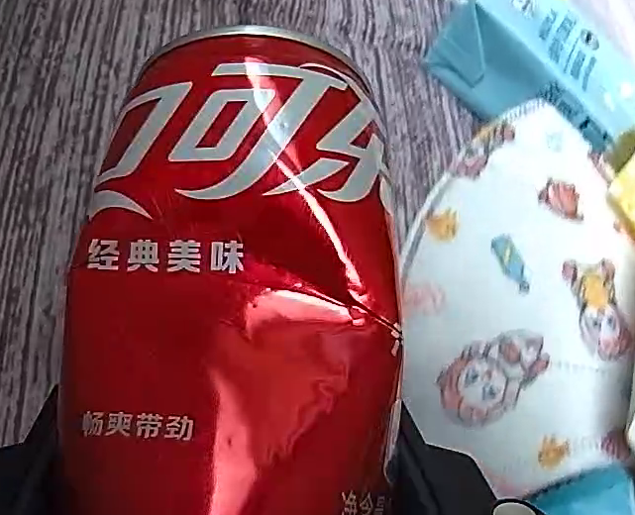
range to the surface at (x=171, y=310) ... 85 millimetres.
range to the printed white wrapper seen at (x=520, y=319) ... 141 millimetres.
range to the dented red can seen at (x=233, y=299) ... 86 millimetres.
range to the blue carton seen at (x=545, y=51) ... 185 millimetres.
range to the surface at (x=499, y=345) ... 140 millimetres.
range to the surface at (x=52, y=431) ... 90 millimetres.
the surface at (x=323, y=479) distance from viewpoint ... 84 millimetres.
